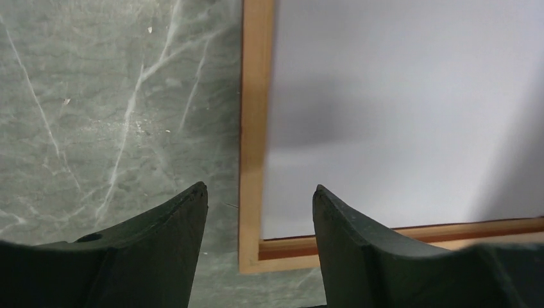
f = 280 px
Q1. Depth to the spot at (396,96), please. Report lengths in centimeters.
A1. Approx. 19.0 centimeters.

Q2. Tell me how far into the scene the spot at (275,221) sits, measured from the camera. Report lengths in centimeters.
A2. Approx. 22.1 centimeters.

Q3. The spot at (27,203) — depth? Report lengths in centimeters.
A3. Approx. 17.7 centimeters.

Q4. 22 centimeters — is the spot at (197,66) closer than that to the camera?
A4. Yes.

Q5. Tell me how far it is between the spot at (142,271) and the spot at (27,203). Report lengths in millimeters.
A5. Approx. 162 millimeters.

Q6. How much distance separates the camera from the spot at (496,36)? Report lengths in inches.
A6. Approx. 7.2 inches.

